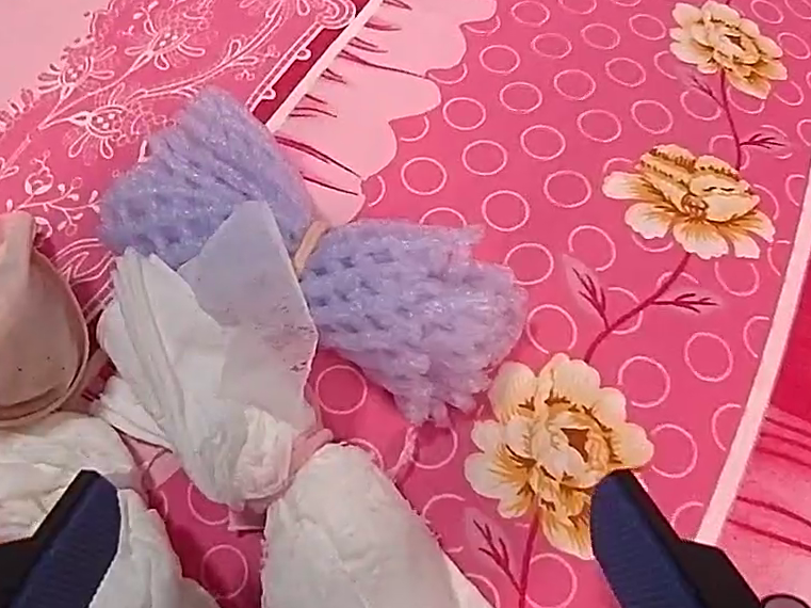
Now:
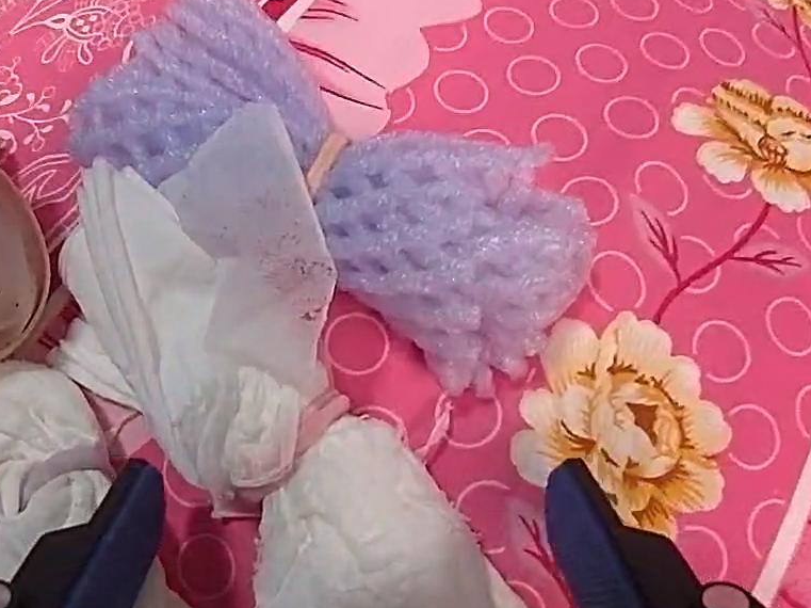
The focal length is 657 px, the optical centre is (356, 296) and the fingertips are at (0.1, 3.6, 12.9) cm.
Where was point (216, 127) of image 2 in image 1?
[221, 222]
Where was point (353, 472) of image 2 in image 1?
[333, 484]
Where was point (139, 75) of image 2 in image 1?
[155, 175]
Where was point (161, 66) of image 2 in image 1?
[174, 167]
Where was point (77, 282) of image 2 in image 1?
[113, 347]
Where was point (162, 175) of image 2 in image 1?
[180, 260]
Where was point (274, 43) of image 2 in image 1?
[265, 147]
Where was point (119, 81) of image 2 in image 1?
[140, 180]
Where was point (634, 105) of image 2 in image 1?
[570, 177]
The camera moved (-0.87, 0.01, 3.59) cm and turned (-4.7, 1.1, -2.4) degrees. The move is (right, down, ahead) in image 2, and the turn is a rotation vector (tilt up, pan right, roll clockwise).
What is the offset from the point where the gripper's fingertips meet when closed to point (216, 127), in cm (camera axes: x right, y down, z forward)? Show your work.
In image 1: (221, 222)
Lens distortion: too large to triangulate
Depth by eye ≈ 13.5 cm
Right of the camera ≈ -3.0 cm
Down from the camera ≈ -3.6 cm
Offset = (right, down, depth) - fingertips = (-3.0, -3.6, 13.5) - (0.1, 3.6, 12.9) = (-3.1, -7.2, 0.6) cm
Would the fingertips close on that exact spot? no
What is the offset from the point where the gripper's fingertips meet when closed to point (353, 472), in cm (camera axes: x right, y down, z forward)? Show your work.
In image 1: (333, 484)
Lens distortion: small
With the camera's turn undone = (333, 484) rotated by (4.7, -1.1, 2.4) degrees = (314, 426)
Shift in y = 426 - 472 = -46 px
Pixels from centre = 426 - 296 = 130 px
Depth = (focal length · move down - pixels from centre · move ahead) / shift = (657 · 0.01 - 130 · 3.59) / (-46) = (6.57 - 466.7) / (-46) = -460.13 / (-46) = 10.0 cm
Right of the camera = (x - centre x) · depth / focal length = (353 - 356) · 10.0 / 657 = 0.0 cm
Down from the camera = (y - centre y) · depth / focal length = (472 - 296) · 10.0 / 657 = 2.7 cm
Offset = (right, down, depth) - fingertips = (0.0, 2.7, 10.0) - (0.1, 3.6, 12.9) = (-0.1, -0.9, -2.9) cm
Would the fingertips close on that exact spot? maybe
